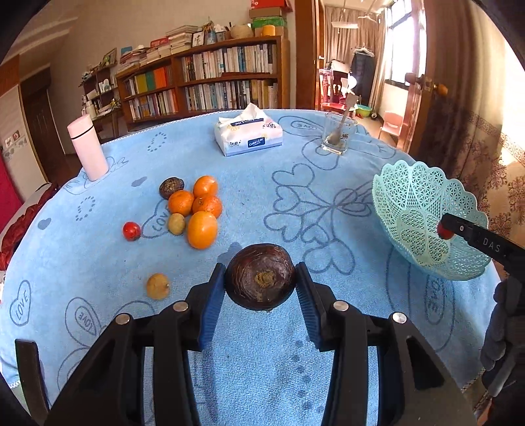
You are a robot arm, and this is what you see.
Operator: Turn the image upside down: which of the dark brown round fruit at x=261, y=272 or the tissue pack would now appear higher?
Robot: the dark brown round fruit
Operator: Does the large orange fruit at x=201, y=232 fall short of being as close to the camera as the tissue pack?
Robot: no
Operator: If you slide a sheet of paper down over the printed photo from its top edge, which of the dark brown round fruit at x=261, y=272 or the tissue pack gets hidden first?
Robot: the tissue pack
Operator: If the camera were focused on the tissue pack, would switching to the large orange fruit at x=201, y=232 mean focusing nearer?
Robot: yes
